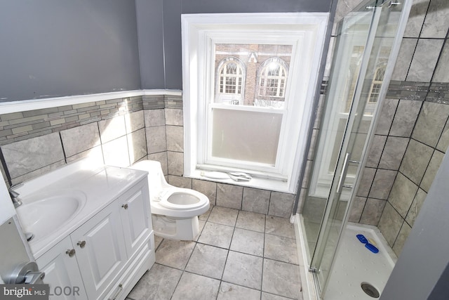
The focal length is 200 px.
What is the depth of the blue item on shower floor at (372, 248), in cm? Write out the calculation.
Opposite edges: (365, 243), (378, 252)
Actual size ≈ 13.8 cm
Size in the image = √((378 − 365)² + (252 − 243)²) = 16 px
Distance from the camera = focal length × actual size ÷ size in the image = 200 × 13.8 ÷ 16 = 172.5 cm
